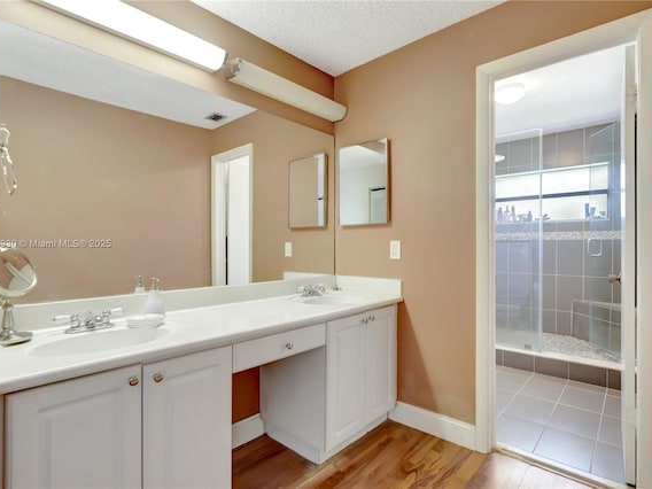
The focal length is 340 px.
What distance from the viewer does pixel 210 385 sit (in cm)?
126

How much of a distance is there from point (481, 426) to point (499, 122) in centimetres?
282

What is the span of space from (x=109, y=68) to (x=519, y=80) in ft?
8.28

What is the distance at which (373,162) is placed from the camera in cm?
233

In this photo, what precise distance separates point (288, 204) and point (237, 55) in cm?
93

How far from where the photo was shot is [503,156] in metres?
3.71

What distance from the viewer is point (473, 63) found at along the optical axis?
1890 millimetres

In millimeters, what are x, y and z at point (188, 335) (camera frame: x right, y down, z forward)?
(-499, 333, 1260)

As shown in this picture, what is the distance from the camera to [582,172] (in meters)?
3.45

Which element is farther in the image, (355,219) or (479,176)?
(355,219)

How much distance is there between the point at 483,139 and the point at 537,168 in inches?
85.6

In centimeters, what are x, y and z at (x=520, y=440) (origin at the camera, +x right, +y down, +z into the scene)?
(112, 113, 195)

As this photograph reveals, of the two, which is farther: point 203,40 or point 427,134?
point 427,134

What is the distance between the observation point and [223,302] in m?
1.93

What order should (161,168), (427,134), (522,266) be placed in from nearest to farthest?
(161,168)
(427,134)
(522,266)

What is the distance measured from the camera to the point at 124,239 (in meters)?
1.56

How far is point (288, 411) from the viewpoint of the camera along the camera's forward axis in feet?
6.19

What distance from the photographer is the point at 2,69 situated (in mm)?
1271

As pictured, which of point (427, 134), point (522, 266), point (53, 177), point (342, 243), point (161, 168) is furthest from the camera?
point (522, 266)

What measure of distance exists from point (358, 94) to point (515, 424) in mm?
2409

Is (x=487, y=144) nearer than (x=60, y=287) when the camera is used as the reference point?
No

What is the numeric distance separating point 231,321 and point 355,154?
1487mm

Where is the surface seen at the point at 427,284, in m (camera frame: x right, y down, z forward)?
(0.62, 0.24, 2.08)
